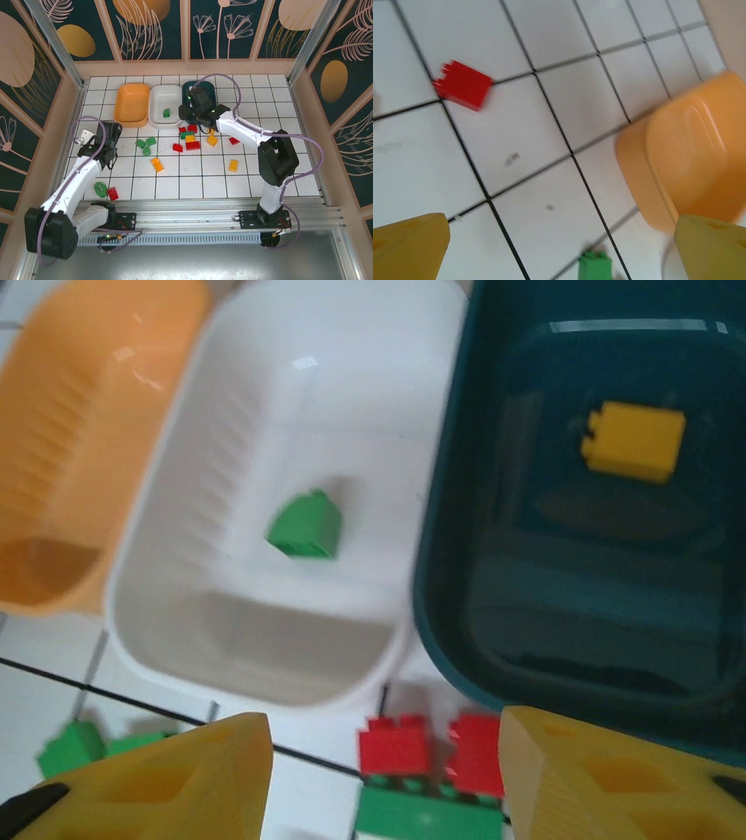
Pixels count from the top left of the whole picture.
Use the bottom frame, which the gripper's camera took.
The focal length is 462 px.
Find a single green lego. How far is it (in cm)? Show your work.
Position in the image: (305, 524)
Edges: (273, 520), (342, 524)
Size in the image = √((342 − 273)² + (524 − 520)²) = 69 px
Real size ≈ 4.1 cm
Distance from the camera = focal length × real size ÷ size in the image = 462 × 4.1 ÷ 69 = 27.5 cm
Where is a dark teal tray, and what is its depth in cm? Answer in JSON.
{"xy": [466, 631], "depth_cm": 23.6}
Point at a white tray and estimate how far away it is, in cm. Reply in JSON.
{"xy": [222, 617], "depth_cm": 28.5}
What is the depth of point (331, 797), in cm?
23.9
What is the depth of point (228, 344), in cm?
28.7
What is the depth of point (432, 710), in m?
0.238
